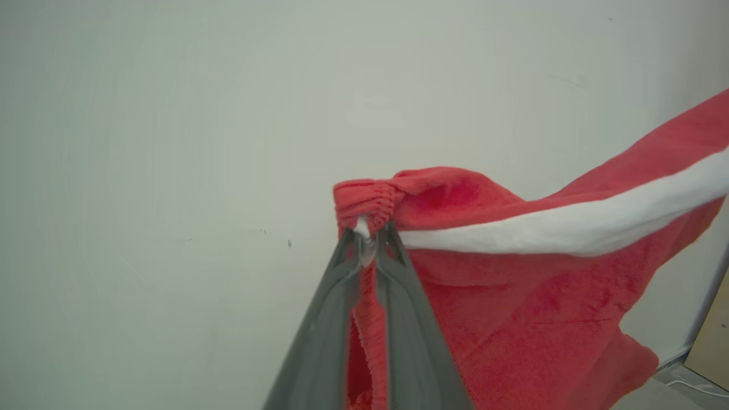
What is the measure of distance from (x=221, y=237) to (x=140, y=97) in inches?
5.92

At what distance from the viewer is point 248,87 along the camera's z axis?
27.5cm

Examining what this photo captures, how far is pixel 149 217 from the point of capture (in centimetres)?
26.6

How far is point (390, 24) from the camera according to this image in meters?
0.310

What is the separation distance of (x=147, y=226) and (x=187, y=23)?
0.227 metres

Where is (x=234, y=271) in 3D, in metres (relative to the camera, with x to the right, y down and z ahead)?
(-0.137, 0.081, 0.297)

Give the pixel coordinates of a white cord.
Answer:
(694, 387)

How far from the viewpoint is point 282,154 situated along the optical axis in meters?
0.295

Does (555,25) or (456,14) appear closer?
(456,14)

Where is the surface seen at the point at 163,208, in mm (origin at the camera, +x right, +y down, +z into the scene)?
(-194, 12, 268)

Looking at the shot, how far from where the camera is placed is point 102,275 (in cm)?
26.0

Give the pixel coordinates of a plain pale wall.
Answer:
(170,143)

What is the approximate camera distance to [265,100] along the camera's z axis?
282 millimetres

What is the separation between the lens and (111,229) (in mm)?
257

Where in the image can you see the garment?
[512, 296]

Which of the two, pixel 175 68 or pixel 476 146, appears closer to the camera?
pixel 175 68

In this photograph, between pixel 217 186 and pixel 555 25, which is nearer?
pixel 217 186

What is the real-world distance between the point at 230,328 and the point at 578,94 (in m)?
0.582

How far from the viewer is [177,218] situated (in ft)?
0.897

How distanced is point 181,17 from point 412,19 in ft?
0.862
